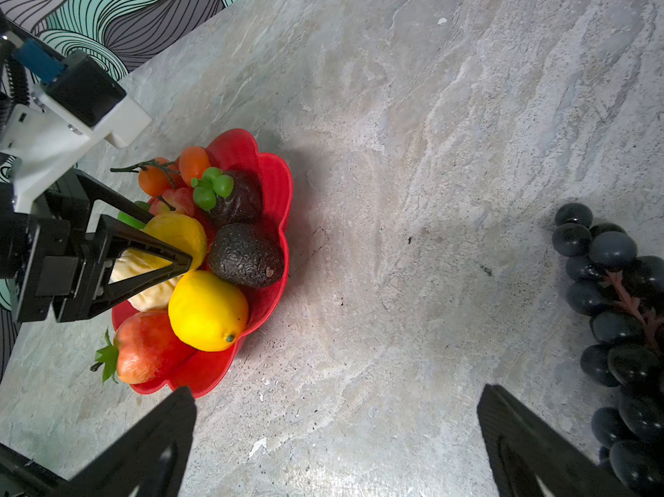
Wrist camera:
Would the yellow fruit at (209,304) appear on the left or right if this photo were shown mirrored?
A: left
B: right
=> B
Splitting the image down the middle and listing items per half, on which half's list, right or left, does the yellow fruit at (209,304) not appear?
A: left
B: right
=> B
